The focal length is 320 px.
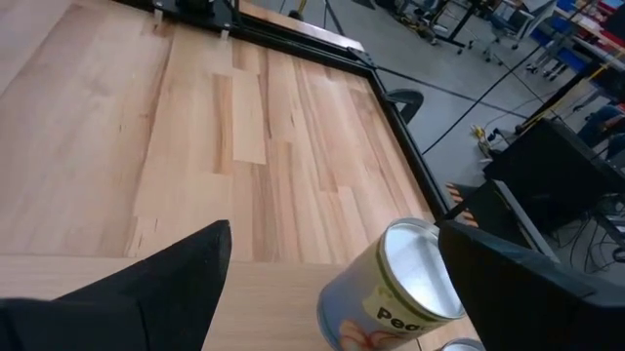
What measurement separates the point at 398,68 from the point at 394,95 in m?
2.83

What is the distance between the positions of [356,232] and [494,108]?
3.74m

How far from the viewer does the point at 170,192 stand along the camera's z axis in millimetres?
318

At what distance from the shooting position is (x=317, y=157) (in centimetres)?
44.8

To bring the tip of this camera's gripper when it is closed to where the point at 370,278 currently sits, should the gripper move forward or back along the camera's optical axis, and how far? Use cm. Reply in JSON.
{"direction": "forward", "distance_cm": 8.7}

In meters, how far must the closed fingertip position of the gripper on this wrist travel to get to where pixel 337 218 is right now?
0.28

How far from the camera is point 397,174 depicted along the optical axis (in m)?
0.50

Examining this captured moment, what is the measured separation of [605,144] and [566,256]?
984 mm

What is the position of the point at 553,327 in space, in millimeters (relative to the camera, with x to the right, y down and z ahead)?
(49, 30, 63)

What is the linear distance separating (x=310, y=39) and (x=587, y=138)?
2747 millimetres

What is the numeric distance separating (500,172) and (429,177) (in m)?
2.21

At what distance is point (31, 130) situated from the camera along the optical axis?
0.994 feet

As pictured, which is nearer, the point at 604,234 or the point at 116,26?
the point at 116,26

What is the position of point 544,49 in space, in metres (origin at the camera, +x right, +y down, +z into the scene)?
(3.644, -2.000, 4.873)

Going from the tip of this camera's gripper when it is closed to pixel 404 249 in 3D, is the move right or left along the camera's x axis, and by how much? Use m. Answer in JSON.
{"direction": "right", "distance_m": 0.047}

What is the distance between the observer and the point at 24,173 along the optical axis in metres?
0.27

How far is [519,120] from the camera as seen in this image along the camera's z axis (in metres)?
3.38

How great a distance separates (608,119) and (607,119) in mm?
12

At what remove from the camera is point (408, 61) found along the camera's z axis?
3.44 meters

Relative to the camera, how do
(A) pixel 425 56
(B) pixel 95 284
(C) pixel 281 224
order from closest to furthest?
1. (B) pixel 95 284
2. (C) pixel 281 224
3. (A) pixel 425 56

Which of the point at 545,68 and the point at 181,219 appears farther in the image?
the point at 545,68

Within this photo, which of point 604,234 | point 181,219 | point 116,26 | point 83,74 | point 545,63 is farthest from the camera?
point 545,63

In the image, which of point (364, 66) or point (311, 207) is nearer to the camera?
point (311, 207)

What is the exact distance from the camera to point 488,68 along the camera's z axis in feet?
14.95

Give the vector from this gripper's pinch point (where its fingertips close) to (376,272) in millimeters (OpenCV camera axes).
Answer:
(29, 39, 82)

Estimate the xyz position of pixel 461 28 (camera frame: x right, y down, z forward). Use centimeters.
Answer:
(225.9, -223.1, 469.7)

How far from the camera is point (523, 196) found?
7.104ft
